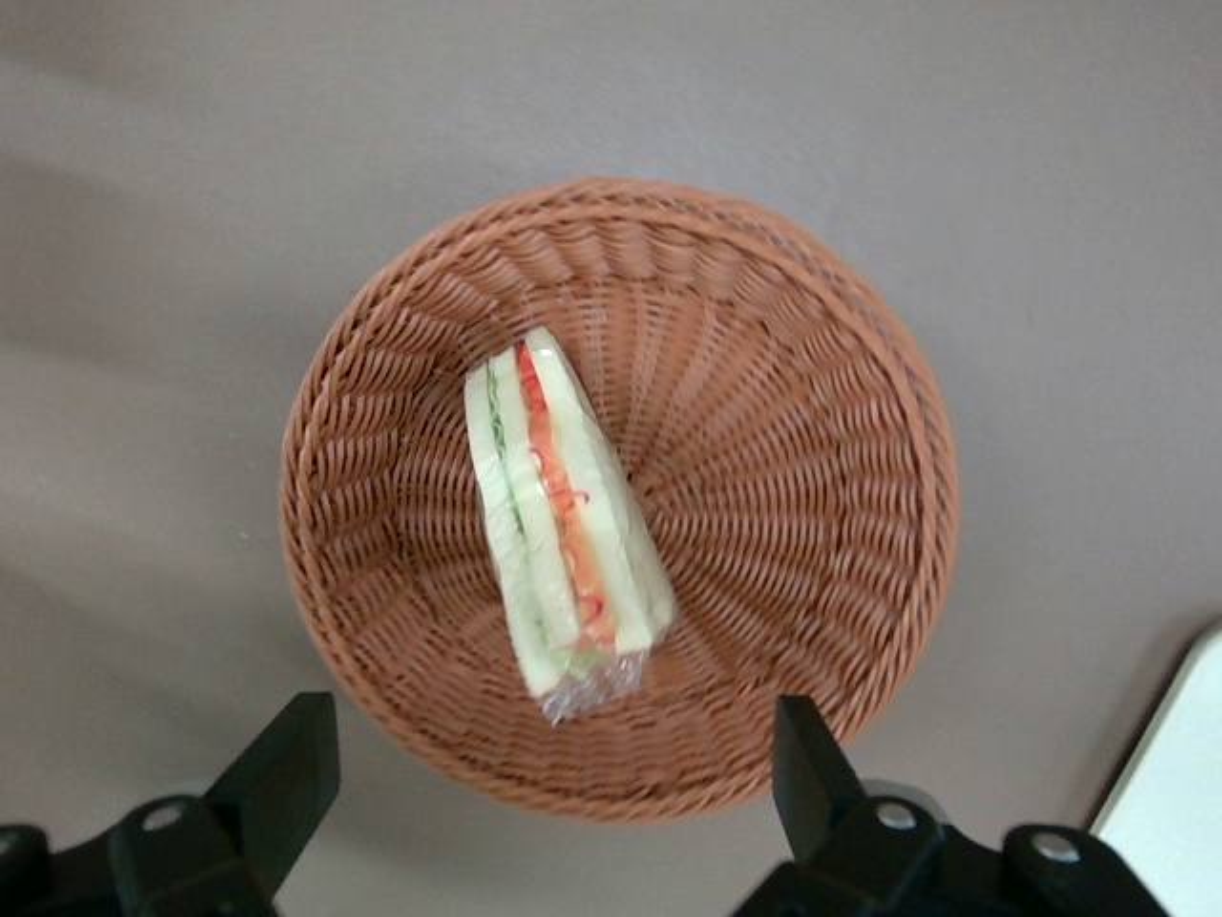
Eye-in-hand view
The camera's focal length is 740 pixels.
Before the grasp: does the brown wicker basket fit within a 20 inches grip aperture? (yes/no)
yes
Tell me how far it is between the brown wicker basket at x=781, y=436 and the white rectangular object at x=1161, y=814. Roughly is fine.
12 inches
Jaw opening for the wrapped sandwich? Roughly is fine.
2 inches
